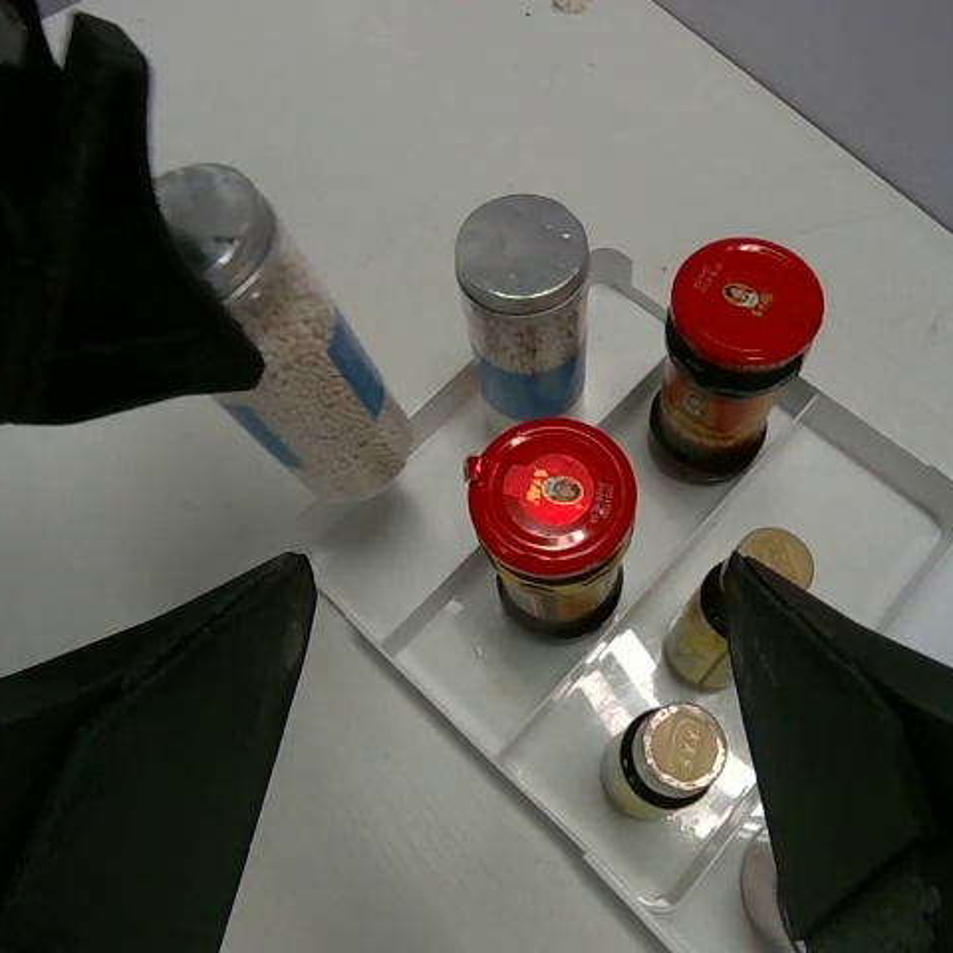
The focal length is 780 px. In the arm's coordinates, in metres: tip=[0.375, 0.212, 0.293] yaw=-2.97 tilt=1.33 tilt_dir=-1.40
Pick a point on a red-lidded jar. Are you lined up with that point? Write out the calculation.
Red-lidded jar: at (552, 487)
Going straight down, the gripper lands at: (544, 749)
Offset right in the image ~ 0.006 m
Offset up in the image ~ 0.080 m
Image right, in the arm's axes = (cos(yaw), sin(yaw)) = (cos(-2.97), sin(-2.97)) = (-0.985, -0.171)
Image up, in the arm's axes = (-sin(yaw), cos(yaw)) = (0.171, -0.985)
Move = offset right * image right + offset up * image up = 0.006 * (-0.985, -0.171) + 0.080 * (0.171, -0.985) = (0.008, -0.080) m
New position = tip + move = (0.375, 0.212) + (0.008, -0.080) = (0.383, 0.132) m
Distance to move = sqrt(0.008**2 + (-0.080)**2) = 0.080 m
Lined up (within 0.02 m)? 0.080 >= 0.02, so no
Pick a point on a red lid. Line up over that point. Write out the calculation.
Red lid: at (745, 302)
Going straight down, the gripper lands at: (544, 749)
Offset right in the image ~ 0.088 m
Offset up in the image ~ 0.166 m
Image right, in the arm's axes = (cos(yaw), sin(yaw)) = (cos(-2.97), sin(-2.97)) = (-0.985, -0.171)
Image up, in the arm's axes = (-sin(yaw), cos(yaw)) = (0.171, -0.985)
Move = offset right * image right + offset up * image up = 0.088 * (-0.985, -0.171) + 0.166 * (0.171, -0.985) = (-0.058, -0.179) m
New position = tip + move = (0.375, 0.212) + (-0.058, -0.179) = (0.317, 0.033) m
Distance to move = sqrt((-0.058)**2 + (-0.179)**2) = 0.188 m
Lined up already (within 0.02 m)? 0.188 >= 0.02, so no
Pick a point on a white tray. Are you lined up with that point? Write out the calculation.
White tray: at (914, 556)
Going straight down, the gripper lands at: (544, 749)
Offset right in the image ~ 0.203 m
Offset up in the image ~ 0.101 m
Image right, in the arm's axes = (cos(yaw), sin(yaw)) = (cos(-2.97), sin(-2.97)) = (-0.985, -0.171)
Image up, in the arm's axes = (-sin(yaw), cos(yaw)) = (0.171, -0.985)
Move = offset right * image right + offset up * image up = 0.203 * (-0.985, -0.171) + 0.101 * (0.171, -0.985) = (-0.183, -0.134) m
New position = tip + move = (0.375, 0.212) + (-0.183, -0.134) = (0.192, 0.078) m
Distance to move = sqrt((-0.183)**2 + (-0.134)**2) = 0.227 m
Lined up (within 0.02 m)? 0.227 >= 0.02, so no
